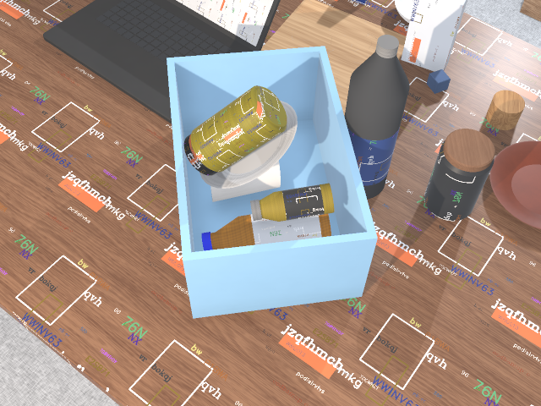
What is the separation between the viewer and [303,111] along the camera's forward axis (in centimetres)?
122.8

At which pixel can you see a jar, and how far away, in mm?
(236,131), 962 mm

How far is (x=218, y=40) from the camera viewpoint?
135.7cm

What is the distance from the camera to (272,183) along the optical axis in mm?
1107

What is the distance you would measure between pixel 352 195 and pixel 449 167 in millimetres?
169

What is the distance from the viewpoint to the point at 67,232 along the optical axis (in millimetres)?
1106

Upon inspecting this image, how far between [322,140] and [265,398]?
1.487ft

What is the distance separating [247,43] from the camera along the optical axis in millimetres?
1345

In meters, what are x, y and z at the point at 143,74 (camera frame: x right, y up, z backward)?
(-0.241, 0.244, -1.298)

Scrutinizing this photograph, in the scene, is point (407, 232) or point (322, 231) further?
point (407, 232)

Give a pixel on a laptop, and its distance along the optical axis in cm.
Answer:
(155, 35), 136.0 cm

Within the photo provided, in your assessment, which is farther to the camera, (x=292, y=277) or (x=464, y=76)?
(x=464, y=76)

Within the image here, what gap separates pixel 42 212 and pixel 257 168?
37.6 centimetres

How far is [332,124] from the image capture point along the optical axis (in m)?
1.071

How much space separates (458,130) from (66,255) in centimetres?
64.6

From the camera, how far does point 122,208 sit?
113.4 cm

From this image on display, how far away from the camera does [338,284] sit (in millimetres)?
1000

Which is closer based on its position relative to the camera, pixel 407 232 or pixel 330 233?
pixel 330 233

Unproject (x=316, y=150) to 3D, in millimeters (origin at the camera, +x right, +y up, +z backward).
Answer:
(83, 95, -1209)
